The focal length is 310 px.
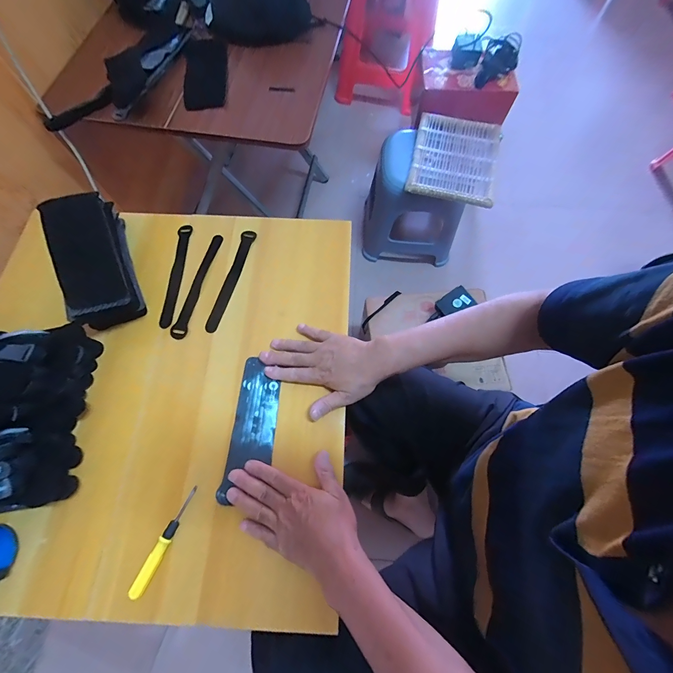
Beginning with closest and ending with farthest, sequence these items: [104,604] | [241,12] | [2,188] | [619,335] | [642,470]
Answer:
[642,470] → [619,335] → [104,604] → [2,188] → [241,12]

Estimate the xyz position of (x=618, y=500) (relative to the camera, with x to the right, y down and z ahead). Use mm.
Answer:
(187, 109, 209)

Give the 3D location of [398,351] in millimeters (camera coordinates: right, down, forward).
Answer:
(83, 21, 424)

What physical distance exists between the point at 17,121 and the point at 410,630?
3.435 feet

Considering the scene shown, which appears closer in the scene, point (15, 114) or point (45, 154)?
point (15, 114)

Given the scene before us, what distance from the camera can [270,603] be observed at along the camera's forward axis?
375mm

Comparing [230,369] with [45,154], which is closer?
[230,369]

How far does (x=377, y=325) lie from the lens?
780 mm

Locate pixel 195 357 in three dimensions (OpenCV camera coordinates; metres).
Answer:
(-0.218, 0.033, 0.485)

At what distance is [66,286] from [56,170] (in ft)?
1.58

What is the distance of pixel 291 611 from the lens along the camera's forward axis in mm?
373

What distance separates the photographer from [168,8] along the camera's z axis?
733 millimetres

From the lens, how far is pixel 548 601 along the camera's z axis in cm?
26.2

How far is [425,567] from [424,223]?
86.7 cm

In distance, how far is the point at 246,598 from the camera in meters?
0.38

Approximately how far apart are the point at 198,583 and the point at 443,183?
967mm

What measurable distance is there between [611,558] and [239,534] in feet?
1.24

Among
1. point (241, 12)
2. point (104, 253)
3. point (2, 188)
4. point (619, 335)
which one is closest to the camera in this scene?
point (619, 335)

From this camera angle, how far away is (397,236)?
3.312ft

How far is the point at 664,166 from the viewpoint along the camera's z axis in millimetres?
1185

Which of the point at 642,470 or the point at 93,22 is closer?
the point at 642,470

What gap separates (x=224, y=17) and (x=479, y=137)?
694mm

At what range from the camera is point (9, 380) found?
14.41 inches
